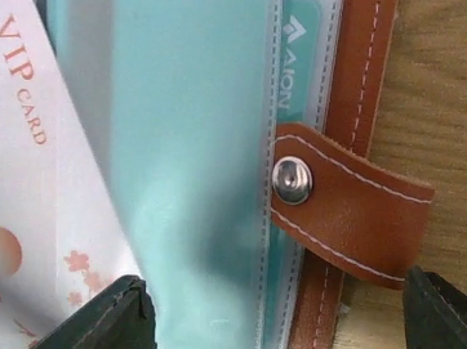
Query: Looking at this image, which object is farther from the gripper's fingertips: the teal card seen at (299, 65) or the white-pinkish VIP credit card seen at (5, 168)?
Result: white-pinkish VIP credit card
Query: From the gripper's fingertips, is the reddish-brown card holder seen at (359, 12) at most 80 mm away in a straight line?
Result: yes
